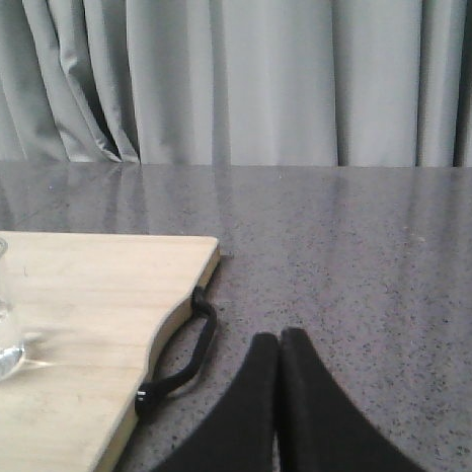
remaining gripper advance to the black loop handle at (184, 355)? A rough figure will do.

148 millimetres more.

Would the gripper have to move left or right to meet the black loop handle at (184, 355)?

Pretty sure it's left.

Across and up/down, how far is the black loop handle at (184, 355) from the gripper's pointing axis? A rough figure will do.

Move 56 millimetres to the left and 97 millimetres down.

